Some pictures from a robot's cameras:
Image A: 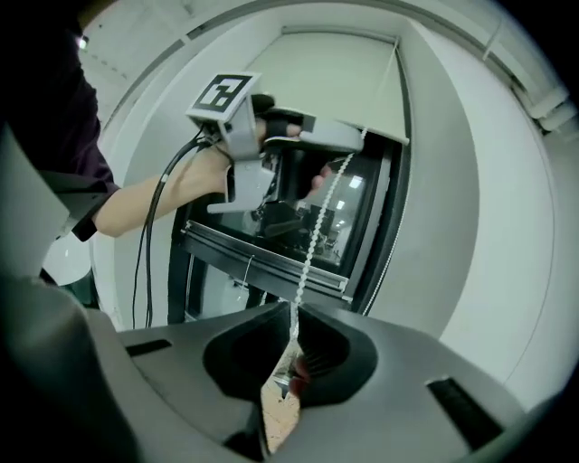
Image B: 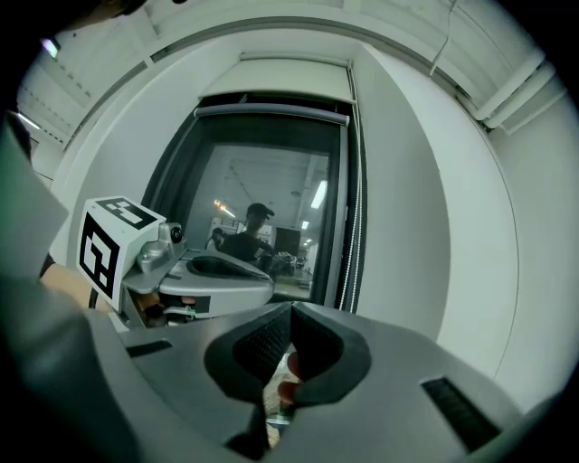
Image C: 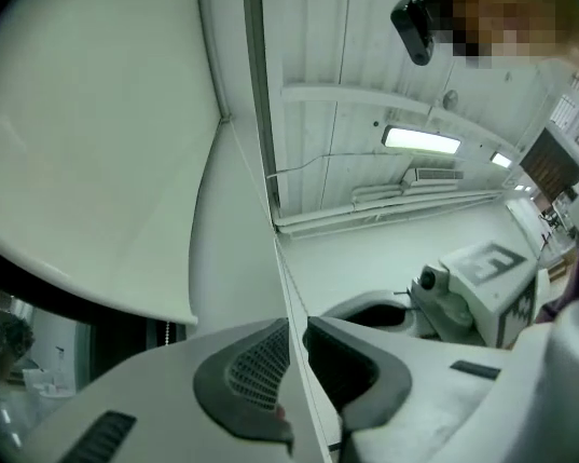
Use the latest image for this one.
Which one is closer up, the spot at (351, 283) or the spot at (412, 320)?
Between the spot at (351, 283) and the spot at (412, 320), the lens is nearest to the spot at (412, 320).
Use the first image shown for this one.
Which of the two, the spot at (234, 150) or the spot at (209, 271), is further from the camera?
For the spot at (234, 150) versus the spot at (209, 271), the deeper object is the spot at (209, 271).
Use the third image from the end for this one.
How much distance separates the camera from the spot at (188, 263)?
The estimated depth of the spot at (188, 263) from the camera is 0.648 m.
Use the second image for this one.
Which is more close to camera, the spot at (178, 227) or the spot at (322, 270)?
In the comparison between the spot at (178, 227) and the spot at (322, 270), the closer to the camera is the spot at (178, 227).
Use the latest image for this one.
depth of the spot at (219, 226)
By my estimate, the spot at (219, 226) is 0.451 m from the camera.
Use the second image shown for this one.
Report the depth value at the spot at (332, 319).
The camera sees the spot at (332, 319) at a depth of 0.074 m.
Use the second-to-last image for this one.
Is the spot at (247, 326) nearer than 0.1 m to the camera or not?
Yes.
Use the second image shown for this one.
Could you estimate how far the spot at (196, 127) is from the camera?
The spot at (196, 127) has a depth from the camera of 0.478 m.
